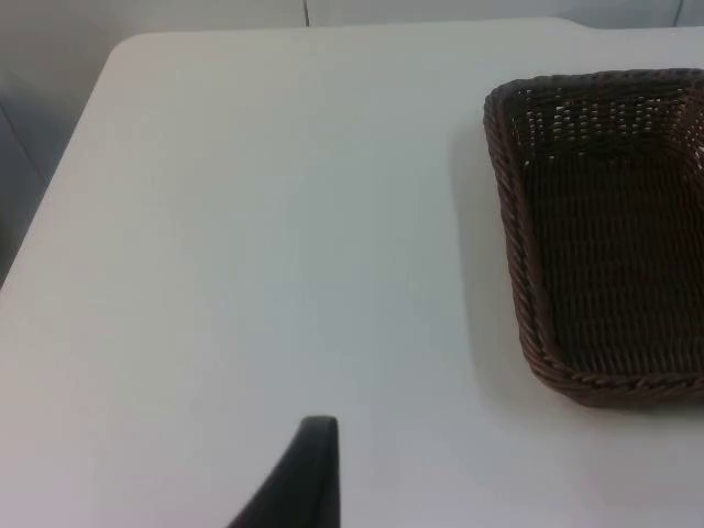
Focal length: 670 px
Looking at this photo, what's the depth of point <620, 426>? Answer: 0.422 m
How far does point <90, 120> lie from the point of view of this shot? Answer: 0.652 m
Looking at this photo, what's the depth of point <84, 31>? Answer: 0.753 m
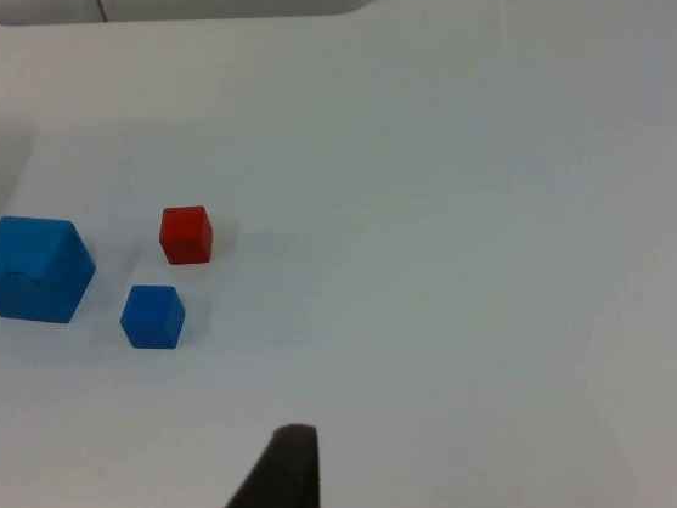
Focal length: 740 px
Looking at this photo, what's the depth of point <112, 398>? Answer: 0.458 m
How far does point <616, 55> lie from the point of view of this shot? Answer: 0.652 m
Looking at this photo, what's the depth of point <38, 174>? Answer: 0.601 m
